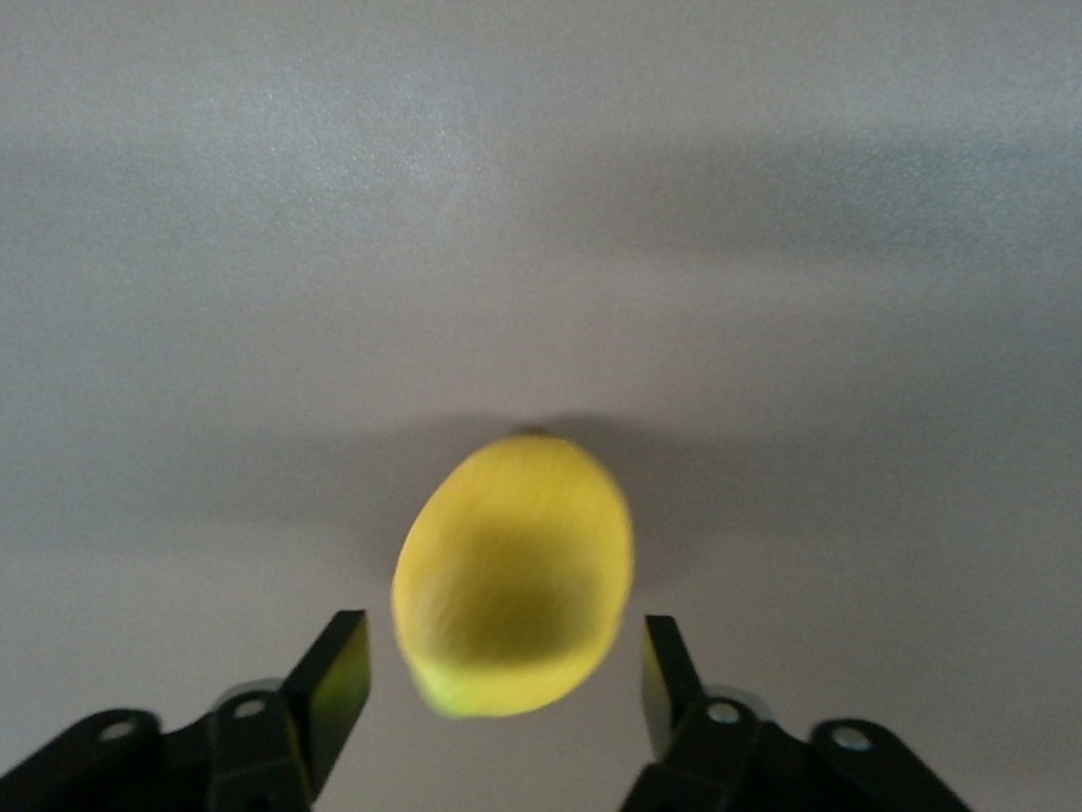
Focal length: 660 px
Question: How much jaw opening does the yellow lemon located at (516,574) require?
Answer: 7.2 cm

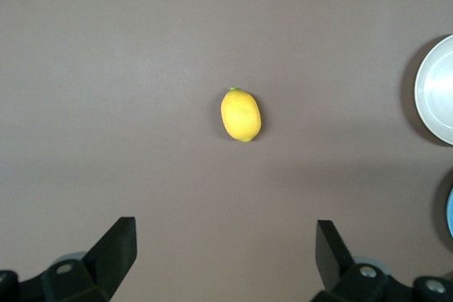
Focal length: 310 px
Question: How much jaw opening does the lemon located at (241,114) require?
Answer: 6.3 cm

